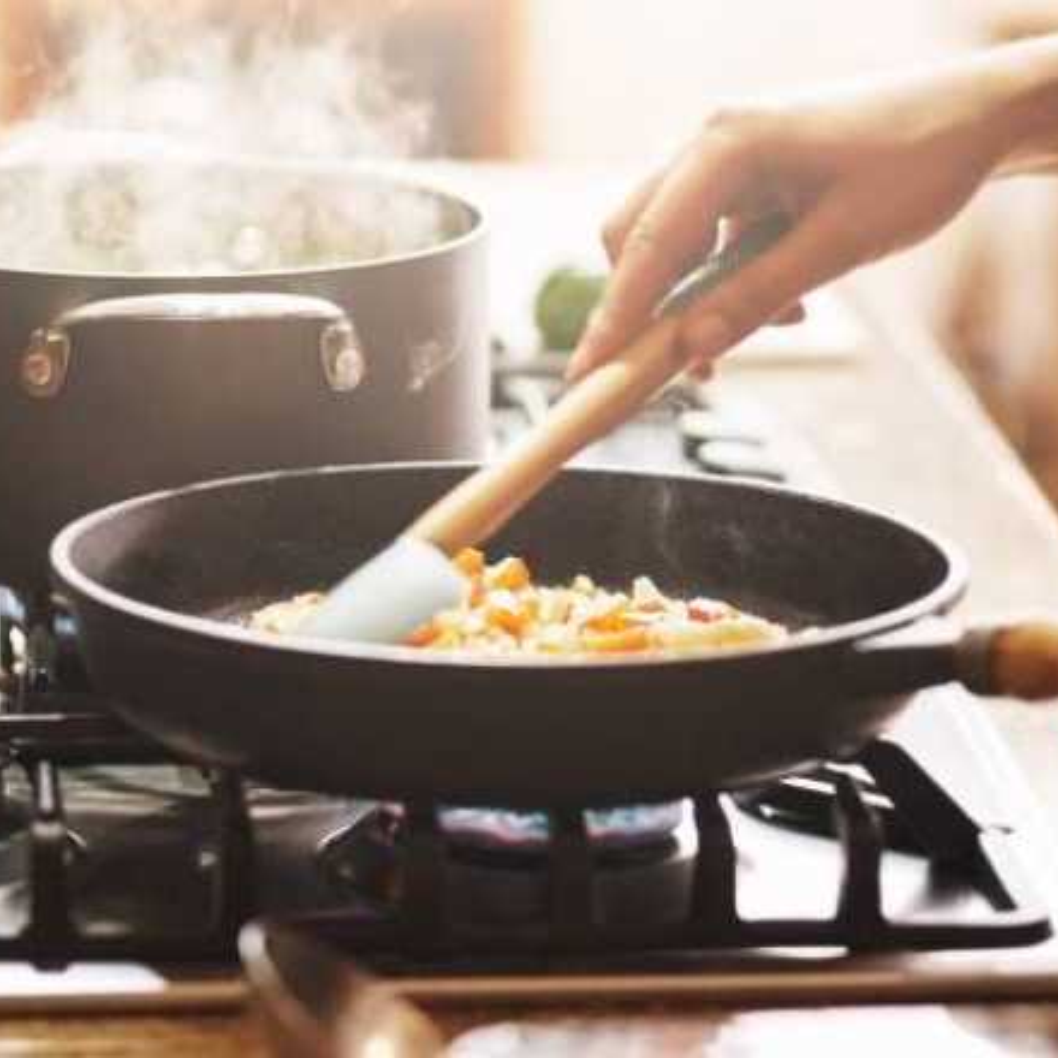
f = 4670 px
Q1. How far from the stainless steel pot @ [126, 342] is the sauteed food @ [559, 619]?
A1. About 0.17 m

Q2. Tell me the distance between the camera and the gas stove @ [157, 864].
A2. About 1.48 m

Q3. Please estimate how far the frying pan @ [525, 708] lies from the gas stove @ [157, 864].
A3. About 0.17 m

Q4. Quick one: the pan rim @ [460, 660] or the stainless steel pot @ [126, 342], which is farther out from the camera?
A4. The stainless steel pot

Q5. Compute the depth of the frying pan @ [525, 708] in camera coordinates.
A5. About 1.36 m

